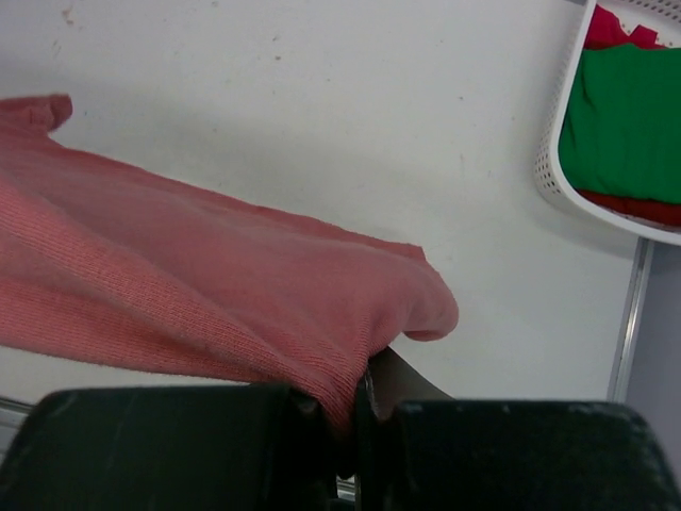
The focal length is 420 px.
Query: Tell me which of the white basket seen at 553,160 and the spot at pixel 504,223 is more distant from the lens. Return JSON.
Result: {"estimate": "spot at pixel 504,223"}
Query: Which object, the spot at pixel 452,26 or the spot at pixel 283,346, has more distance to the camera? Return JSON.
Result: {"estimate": "spot at pixel 452,26"}
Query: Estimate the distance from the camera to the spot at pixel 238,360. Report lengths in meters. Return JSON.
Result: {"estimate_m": 0.093}
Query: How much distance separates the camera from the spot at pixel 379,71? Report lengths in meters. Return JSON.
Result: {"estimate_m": 0.554}
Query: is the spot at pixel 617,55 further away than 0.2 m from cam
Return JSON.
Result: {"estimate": true}
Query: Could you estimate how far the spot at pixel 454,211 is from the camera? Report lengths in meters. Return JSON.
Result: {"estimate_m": 0.547}
